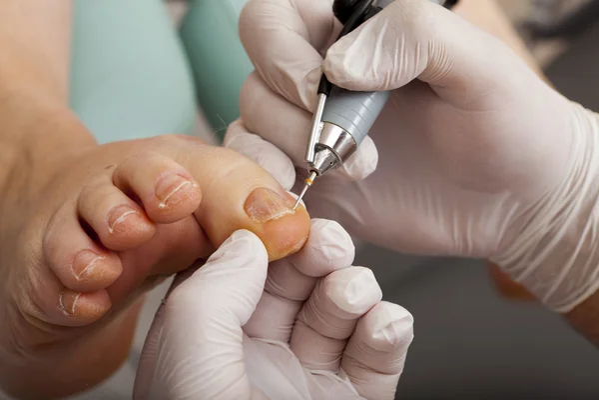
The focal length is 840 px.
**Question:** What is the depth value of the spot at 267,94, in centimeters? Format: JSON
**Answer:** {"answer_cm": 31.4}

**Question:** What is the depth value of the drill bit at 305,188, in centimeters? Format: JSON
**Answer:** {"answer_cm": 27.4}

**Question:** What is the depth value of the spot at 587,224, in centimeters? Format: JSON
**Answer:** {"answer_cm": 32.5}

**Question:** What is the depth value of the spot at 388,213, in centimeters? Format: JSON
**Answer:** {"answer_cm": 35.2}

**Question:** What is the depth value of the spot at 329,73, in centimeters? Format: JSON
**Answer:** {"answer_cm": 28.1}

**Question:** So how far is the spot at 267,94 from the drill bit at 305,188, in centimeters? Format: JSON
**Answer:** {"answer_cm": 5.5}

